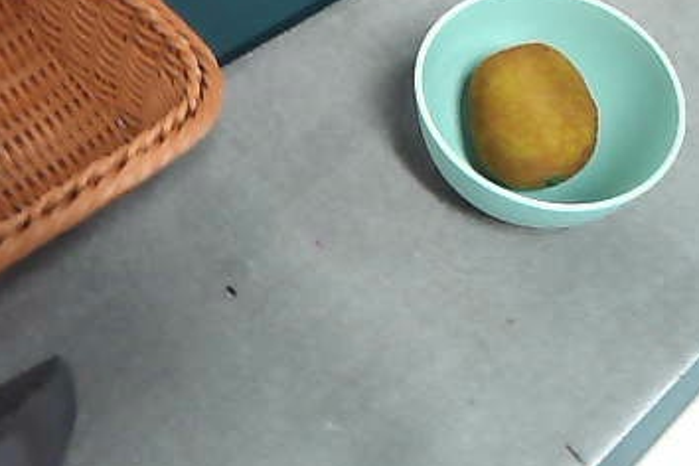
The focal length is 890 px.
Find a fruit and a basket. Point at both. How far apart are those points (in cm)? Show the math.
Fruit: at (528, 101), depth ≈ 39.8 cm
Basket: at (32, 83), depth ≈ 41.1 cm
Difference in the image plane ≈ 22.5 cm
Depth difference = 41.1 − 39.8 = 1.3 cm
Total distance = √(difference in the image plane² + depth difference²) = √(22.5² + 1.3²) = 22.5 cm
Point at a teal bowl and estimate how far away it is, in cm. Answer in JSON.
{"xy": [628, 74], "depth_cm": 42.4}
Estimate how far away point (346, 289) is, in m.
0.39
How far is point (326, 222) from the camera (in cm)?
40.5
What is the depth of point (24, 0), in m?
0.42
